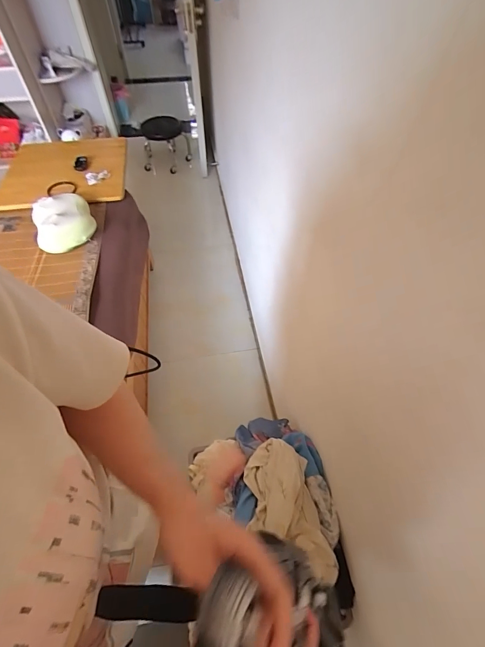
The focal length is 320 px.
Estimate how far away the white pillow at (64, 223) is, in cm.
130.4
